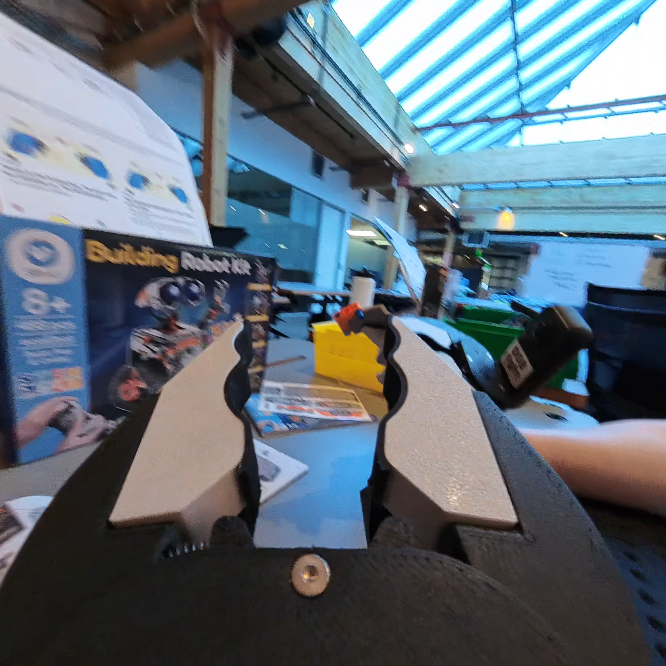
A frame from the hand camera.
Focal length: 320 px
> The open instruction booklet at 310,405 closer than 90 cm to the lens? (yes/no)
Yes.
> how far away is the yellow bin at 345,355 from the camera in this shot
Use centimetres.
64.0 cm.
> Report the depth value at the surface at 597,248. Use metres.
3.289 m.
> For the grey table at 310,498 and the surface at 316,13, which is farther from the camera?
The surface at 316,13.
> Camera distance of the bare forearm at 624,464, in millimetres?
315 mm.
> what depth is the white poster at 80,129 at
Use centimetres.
41.9 cm.
